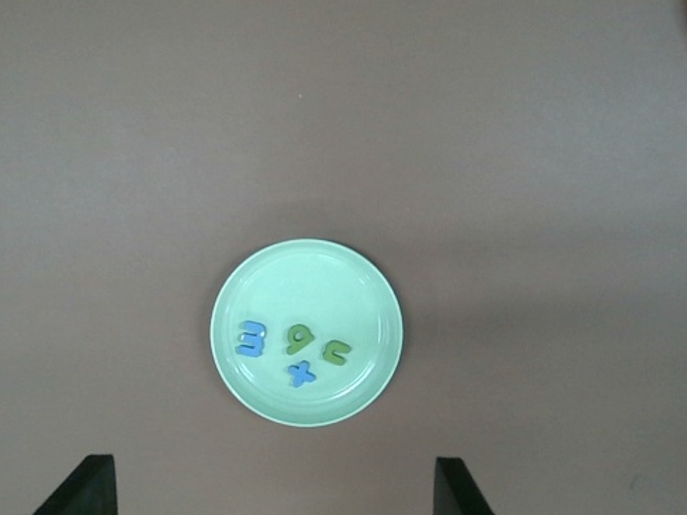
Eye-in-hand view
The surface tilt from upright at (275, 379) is 89°.
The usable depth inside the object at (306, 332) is 0.8 in.
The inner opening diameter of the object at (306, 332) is 7.5 in.
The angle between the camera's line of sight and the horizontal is 83°.
